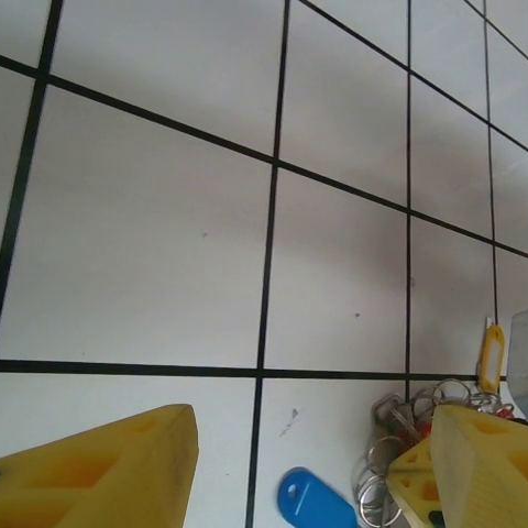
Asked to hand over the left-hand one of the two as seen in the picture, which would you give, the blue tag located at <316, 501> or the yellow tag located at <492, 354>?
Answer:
The blue tag.
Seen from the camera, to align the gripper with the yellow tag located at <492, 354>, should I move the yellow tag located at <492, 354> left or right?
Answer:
Left.
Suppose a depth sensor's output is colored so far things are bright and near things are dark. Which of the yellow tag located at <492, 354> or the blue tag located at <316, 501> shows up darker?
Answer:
The blue tag.
